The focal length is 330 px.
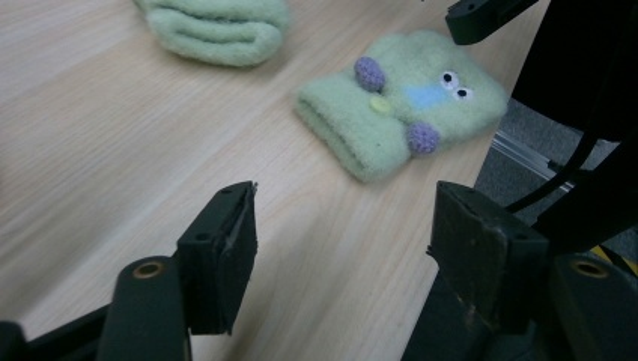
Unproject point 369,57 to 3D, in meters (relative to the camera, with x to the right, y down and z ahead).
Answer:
(0.026, -0.064, 0.170)

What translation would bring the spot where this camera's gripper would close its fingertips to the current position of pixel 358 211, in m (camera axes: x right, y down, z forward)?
(0.008, 0.006, 0.034)

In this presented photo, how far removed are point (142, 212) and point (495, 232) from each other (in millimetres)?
120

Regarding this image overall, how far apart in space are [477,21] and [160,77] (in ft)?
0.509

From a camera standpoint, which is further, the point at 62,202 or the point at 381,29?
the point at 381,29

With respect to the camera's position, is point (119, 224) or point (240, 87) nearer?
point (119, 224)

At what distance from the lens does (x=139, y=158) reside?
136 millimetres

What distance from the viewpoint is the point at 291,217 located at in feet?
0.455

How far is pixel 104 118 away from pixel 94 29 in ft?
0.193

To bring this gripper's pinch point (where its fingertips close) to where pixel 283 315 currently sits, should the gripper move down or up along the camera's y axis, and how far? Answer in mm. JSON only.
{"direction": "down", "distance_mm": 42}

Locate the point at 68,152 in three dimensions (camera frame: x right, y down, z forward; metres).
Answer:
(-0.101, -0.011, 0.131)

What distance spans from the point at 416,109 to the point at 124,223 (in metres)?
0.138

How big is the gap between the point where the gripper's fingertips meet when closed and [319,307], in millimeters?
42

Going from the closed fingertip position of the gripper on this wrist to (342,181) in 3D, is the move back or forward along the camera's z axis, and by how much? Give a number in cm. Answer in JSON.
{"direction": "forward", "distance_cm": 4.0}

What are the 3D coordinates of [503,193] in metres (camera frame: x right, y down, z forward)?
(0.568, 0.039, 1.004)

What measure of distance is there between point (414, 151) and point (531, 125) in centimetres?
128.6

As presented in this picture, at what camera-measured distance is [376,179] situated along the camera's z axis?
0.154 m

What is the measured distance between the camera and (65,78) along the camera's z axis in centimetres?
14.7

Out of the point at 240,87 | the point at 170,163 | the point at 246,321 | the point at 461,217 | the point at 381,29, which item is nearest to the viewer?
the point at 461,217

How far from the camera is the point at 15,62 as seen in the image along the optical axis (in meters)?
0.146

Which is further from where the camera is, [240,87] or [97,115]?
[240,87]

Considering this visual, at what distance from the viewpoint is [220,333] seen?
0.069 meters

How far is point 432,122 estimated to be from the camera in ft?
0.525

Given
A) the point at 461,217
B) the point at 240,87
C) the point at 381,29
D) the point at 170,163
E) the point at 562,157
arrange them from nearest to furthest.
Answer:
the point at 461,217
the point at 170,163
the point at 240,87
the point at 381,29
the point at 562,157

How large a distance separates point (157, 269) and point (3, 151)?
11.2cm

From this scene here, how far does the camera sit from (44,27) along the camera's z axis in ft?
0.521

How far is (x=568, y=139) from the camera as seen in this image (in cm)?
120.8
